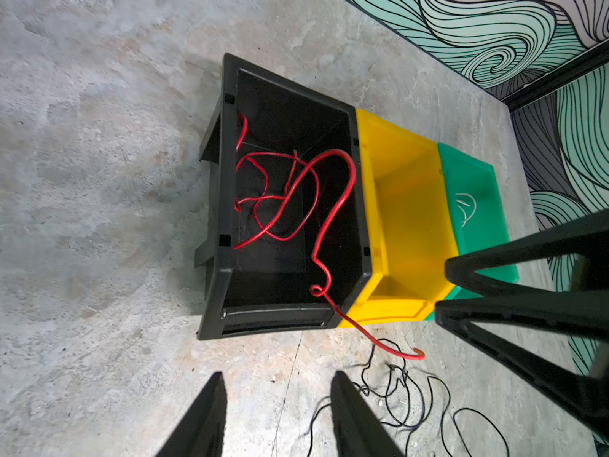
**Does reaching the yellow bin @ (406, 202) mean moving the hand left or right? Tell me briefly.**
right

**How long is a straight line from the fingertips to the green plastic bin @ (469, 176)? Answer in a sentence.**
Distance is 376 mm.

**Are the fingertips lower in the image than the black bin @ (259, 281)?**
Yes.

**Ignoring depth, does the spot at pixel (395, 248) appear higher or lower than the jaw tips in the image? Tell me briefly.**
In the image, the spot at pixel (395, 248) appears higher than the jaw tips.

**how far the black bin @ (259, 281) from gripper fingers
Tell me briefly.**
141 mm from the fingertips.

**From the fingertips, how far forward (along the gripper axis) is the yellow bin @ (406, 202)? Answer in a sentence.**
The yellow bin @ (406, 202) is 217 mm ahead.

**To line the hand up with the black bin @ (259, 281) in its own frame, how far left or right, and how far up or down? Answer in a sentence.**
Move the gripper 15 mm to the left and 52 mm down.

